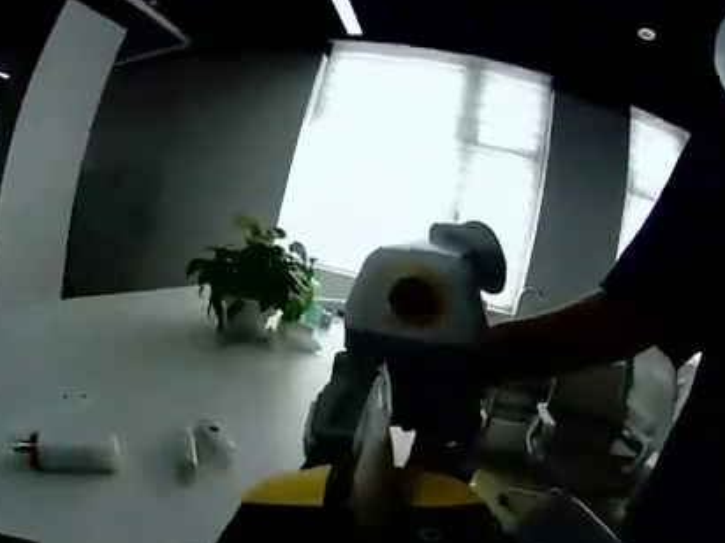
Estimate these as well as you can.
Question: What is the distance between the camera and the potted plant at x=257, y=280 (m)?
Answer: The distance from the camera to the potted plant at x=257, y=280 is 1.046 m.

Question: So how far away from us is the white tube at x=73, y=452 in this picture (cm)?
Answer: The white tube at x=73, y=452 has a depth from the camera of 31.3 cm.

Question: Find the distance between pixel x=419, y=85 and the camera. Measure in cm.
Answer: From the lens, pixel x=419, y=85 is about 247.4 cm away.

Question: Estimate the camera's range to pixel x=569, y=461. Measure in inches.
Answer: The distance from the camera to pixel x=569, y=461 is 52.4 in.

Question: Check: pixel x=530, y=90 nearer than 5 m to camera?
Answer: yes

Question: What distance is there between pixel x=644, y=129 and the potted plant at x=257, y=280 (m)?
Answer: The vector from pixel x=644, y=129 to the potted plant at x=257, y=280 has a length of 2.882 m.

